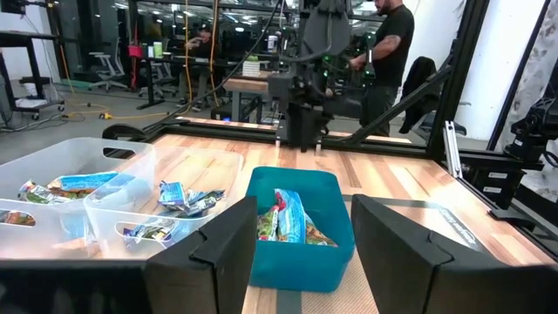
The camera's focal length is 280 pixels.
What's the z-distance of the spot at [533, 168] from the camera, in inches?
28.9
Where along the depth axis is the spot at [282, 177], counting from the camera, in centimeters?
44.5
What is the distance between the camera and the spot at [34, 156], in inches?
15.0
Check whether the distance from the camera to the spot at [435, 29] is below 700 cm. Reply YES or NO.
YES.
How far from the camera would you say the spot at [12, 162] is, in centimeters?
35.2
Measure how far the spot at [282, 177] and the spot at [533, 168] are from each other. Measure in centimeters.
71.9
